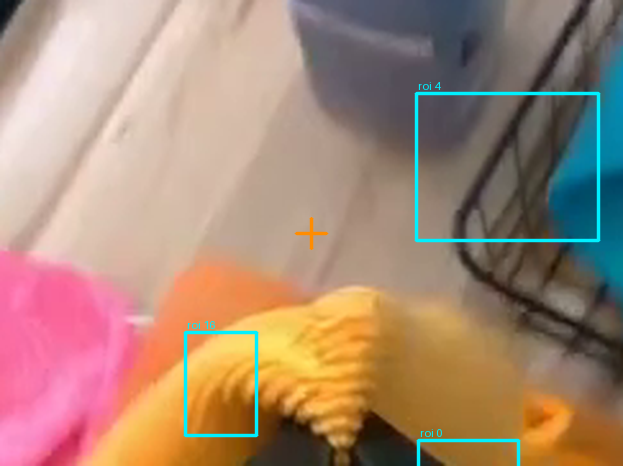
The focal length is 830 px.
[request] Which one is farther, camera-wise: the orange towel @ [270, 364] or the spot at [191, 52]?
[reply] the spot at [191, 52]
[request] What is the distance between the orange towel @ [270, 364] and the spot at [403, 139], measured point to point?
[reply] 350 millimeters
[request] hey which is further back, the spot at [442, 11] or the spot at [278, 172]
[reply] the spot at [278, 172]
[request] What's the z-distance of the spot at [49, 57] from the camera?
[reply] 510 millimeters
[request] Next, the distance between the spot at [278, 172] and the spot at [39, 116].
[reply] 153 millimeters
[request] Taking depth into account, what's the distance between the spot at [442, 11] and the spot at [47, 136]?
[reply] 260 millimeters
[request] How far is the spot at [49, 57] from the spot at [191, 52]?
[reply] 90 millimeters
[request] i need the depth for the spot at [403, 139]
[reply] 443 millimeters
